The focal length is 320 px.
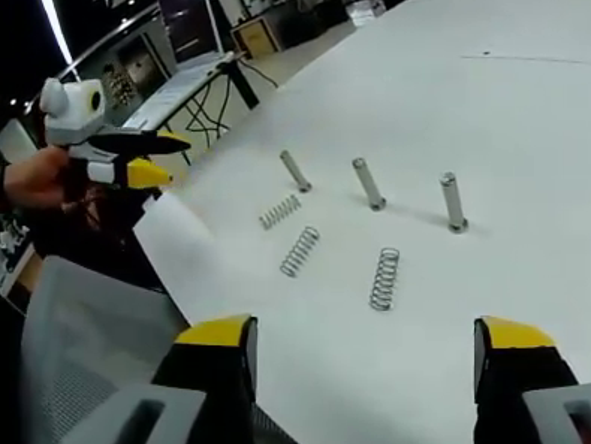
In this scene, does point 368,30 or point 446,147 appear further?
point 368,30

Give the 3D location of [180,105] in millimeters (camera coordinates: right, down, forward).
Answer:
(-228, -211, 547)

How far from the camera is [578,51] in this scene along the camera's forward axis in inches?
11.55

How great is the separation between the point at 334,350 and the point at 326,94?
48.2 centimetres

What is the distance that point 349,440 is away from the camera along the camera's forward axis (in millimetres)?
178

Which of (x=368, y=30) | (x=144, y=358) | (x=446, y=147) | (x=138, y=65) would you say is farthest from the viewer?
(x=138, y=65)

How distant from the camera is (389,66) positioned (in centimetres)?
53.4

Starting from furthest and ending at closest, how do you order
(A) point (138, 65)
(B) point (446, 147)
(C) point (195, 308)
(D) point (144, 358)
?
(A) point (138, 65)
(C) point (195, 308)
(B) point (446, 147)
(D) point (144, 358)

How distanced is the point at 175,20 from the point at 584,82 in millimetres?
853

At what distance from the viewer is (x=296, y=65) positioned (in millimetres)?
3631

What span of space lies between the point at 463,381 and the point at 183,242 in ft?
1.32

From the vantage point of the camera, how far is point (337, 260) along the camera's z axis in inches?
11.43

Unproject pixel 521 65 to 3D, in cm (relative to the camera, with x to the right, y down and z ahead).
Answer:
(33.4, -23.5, 34.4)

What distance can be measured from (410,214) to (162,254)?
0.37 metres

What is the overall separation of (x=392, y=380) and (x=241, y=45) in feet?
18.84

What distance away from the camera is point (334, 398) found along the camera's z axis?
20.6cm

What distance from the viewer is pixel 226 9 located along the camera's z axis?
475.6cm

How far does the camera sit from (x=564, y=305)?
152 millimetres

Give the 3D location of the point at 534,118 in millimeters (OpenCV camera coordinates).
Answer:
(267, -113, 268)

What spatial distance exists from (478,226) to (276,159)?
32.5 cm

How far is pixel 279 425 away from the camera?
21.1cm

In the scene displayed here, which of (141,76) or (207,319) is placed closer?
(207,319)
